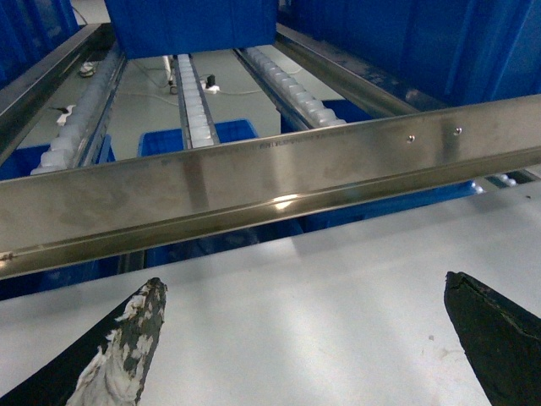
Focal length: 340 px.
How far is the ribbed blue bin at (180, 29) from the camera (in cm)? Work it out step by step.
Actual size ≈ 31.4 cm
Edges: (114, 29), (275, 29)
Size in pixels = 275 - 114 = 161 px
Distance from the camera = focal length · actual size / size in pixels = 340 · 31.4 / 161 = 66.3 cm
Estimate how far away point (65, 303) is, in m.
0.37
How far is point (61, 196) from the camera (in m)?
0.27
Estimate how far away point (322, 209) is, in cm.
34.7
